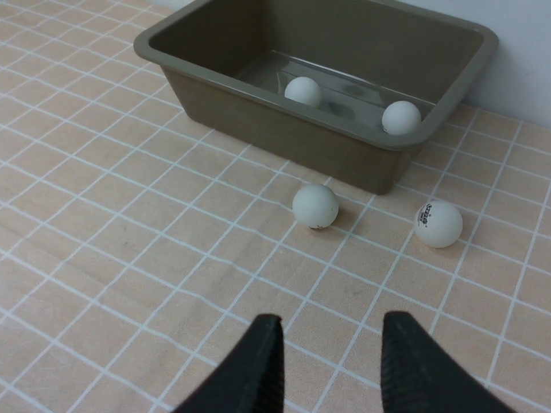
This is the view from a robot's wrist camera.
- What's the depth of pixel (187, 257) in this frame? Round it. Say it as you would aloud.
- Forty-four centimetres
- Is pixel (142, 215) or pixel (432, 365) the nearer one?
- Pixel (432, 365)
- I need to know: is pixel (28, 342) over 30 centimetres from the camera? Return a boolean.
- True
- How far does the camera sit from pixel (511, 237)? Round it. Say it as you would aloud.
- Forty-four centimetres
- Distance from camera: which is greater, pixel (152, 129) or pixel (425, 250)?
- Pixel (152, 129)
- how far is pixel (152, 129) from pixel (432, 365) in real life
Round it. Say it as you would aloud.
- Fifty-two centimetres
